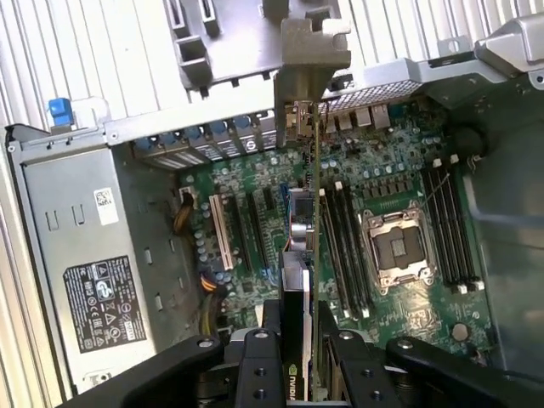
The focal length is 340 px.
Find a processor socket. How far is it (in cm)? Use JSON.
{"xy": [395, 237], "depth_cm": 38.8}
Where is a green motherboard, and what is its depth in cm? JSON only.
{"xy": [380, 161], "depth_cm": 38.8}
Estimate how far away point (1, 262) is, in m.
0.397
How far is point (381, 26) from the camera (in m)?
0.407
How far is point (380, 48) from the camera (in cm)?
40.7
